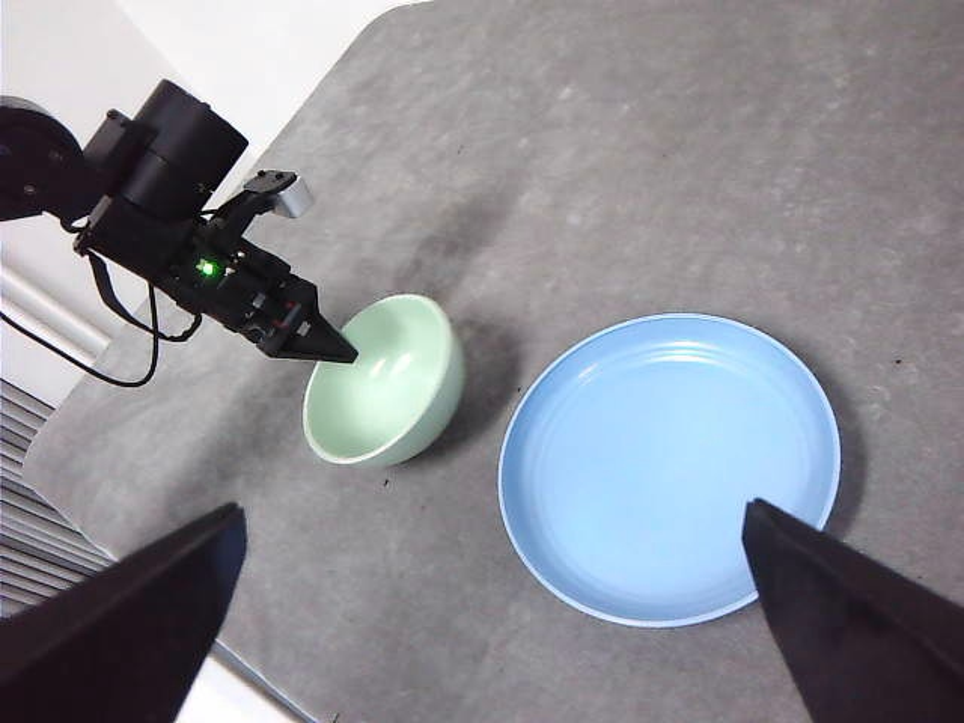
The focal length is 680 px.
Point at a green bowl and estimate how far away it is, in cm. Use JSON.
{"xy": [384, 381], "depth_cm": 53.0}
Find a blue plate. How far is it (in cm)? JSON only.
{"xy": [671, 469], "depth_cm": 41.0}
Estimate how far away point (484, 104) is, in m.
0.73
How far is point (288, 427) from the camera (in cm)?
57.8
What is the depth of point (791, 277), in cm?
45.4
